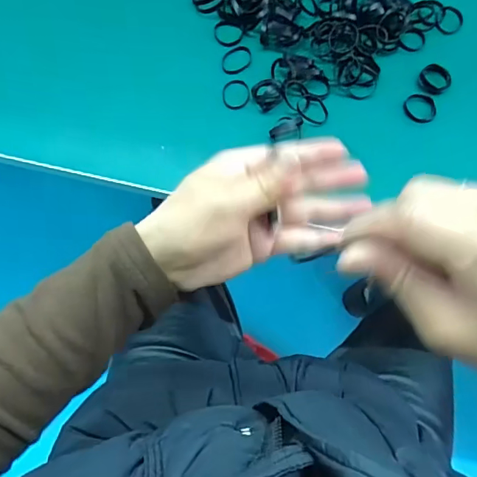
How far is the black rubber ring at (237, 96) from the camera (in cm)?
40.4
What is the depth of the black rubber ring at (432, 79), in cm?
40.2
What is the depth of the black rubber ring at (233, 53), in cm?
41.3
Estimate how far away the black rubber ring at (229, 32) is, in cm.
41.7
